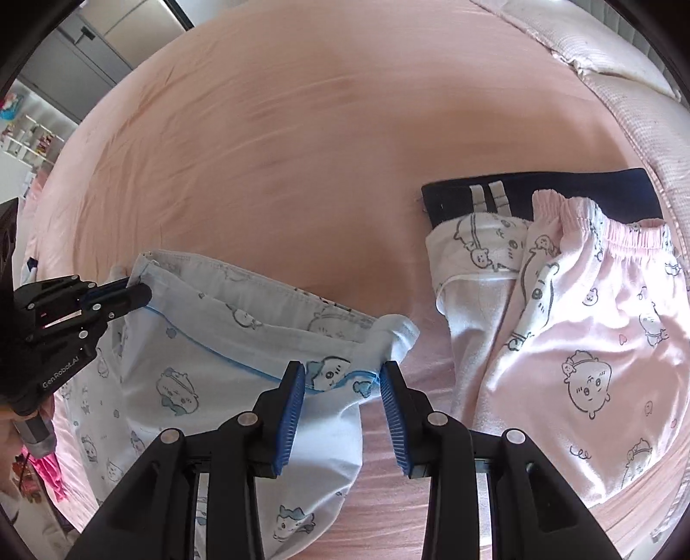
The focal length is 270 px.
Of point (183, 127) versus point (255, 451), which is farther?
point (183, 127)

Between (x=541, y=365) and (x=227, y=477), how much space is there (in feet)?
0.467

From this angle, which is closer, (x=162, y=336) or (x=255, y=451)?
(x=255, y=451)

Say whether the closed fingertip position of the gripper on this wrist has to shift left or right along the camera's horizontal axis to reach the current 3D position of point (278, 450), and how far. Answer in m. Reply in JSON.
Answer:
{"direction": "left", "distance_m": 0.022}

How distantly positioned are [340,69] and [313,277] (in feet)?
0.772

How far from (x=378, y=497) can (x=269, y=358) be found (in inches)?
4.57

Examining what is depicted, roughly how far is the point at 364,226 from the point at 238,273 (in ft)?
0.291

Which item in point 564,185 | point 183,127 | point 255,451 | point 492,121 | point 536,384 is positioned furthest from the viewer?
point 183,127

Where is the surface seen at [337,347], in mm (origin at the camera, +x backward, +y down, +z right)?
(-141, 27, -6)

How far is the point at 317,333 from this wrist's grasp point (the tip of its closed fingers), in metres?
0.031

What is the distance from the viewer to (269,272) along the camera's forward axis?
0.177 m

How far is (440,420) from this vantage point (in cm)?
7.8

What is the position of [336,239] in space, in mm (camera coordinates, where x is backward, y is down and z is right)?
(-173, -38, -8)

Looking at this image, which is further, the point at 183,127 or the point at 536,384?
the point at 183,127

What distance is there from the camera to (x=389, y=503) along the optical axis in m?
0.136

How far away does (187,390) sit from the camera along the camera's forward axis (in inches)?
6.41

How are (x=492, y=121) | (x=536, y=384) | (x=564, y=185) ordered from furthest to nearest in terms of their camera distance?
(x=492, y=121) → (x=564, y=185) → (x=536, y=384)

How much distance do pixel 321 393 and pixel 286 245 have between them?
101 millimetres

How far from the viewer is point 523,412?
10.4 cm

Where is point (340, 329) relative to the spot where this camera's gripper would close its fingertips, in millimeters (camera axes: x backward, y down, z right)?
(-21, -18, -6)

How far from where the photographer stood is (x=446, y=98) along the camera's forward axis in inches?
7.15

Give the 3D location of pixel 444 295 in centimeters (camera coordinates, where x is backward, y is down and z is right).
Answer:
(-12.2, -0.1, 4.6)

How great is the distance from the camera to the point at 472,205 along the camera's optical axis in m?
0.152

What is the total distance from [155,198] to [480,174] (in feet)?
1.018

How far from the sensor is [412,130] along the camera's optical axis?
7.07 inches

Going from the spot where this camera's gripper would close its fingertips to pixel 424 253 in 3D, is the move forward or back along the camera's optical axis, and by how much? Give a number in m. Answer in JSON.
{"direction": "forward", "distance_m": 0.032}

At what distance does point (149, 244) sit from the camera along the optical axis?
208 mm
